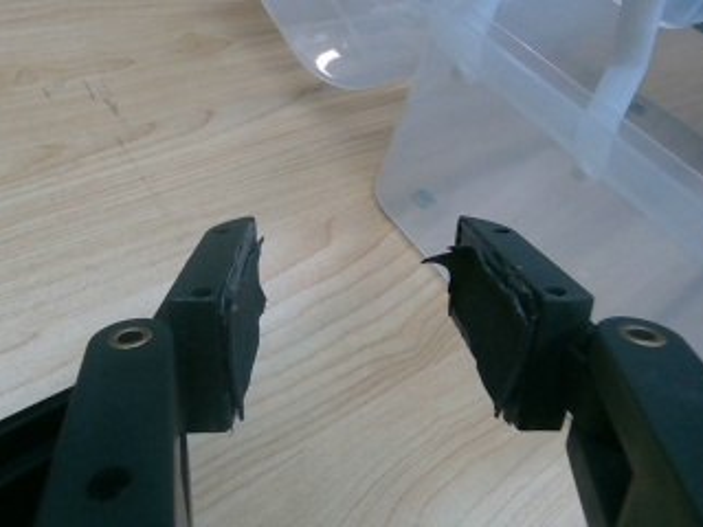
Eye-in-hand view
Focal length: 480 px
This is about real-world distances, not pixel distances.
Operator: Between point [693, 178] and point [291, 192], what's the distance?
Robot: Approx. 0.163 metres
Operator: Which sits in front relative to the camera, point [249, 229] or point [18, 194]?
Robot: Point [249, 229]
Operator: Point [693, 178] vs point [436, 416], which is nearer the lens?
Robot: Point [693, 178]
Operator: Compare the depth of point [359, 319] and point [291, 192]. Which is farther?
Robot: Point [291, 192]
Operator: What depth would a depth sensor at the camera report for point [436, 348]?
Robot: Approx. 0.207 metres
